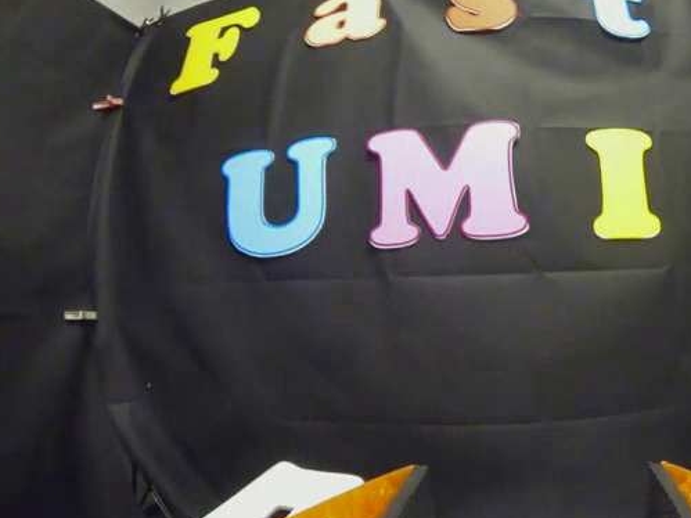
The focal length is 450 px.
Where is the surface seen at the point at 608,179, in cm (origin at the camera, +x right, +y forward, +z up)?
(57.9, 89.1, 22.2)

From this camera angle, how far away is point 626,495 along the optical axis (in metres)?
0.781

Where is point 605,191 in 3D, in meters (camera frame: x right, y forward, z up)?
(0.569, 0.888, 0.186)

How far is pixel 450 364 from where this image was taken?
3.047 ft

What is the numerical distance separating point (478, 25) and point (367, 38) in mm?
313

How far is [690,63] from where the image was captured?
878 millimetres

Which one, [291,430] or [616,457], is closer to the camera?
[616,457]

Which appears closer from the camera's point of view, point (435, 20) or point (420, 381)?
point (420, 381)

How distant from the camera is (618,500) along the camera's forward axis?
78.5 cm

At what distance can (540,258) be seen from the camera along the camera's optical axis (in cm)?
90.6

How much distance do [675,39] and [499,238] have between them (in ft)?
2.897

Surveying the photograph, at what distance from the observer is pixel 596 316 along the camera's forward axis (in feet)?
2.789

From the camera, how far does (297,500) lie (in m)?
0.614

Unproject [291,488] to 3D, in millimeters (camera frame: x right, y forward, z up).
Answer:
(-124, 654, -405)

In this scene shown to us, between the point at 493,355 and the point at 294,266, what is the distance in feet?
1.702

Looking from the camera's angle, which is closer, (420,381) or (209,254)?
(420,381)

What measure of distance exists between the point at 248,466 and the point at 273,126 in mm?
993

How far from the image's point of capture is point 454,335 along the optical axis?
93.6 centimetres

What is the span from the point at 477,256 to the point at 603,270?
0.282 meters

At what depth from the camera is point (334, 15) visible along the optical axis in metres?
1.240

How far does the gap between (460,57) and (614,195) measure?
0.589 metres
